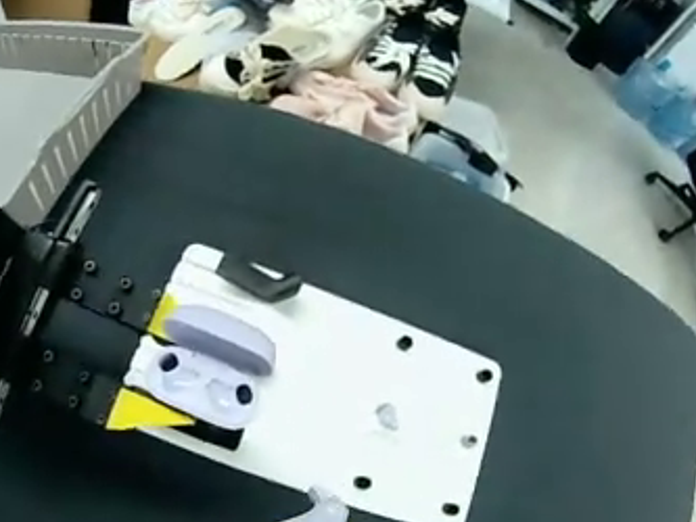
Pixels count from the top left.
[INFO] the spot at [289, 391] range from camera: 32.4 centimeters
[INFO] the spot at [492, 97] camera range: 187.8 centimeters
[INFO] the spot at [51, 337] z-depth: 16.4 centimeters
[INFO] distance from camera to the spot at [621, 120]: 224.9 centimeters
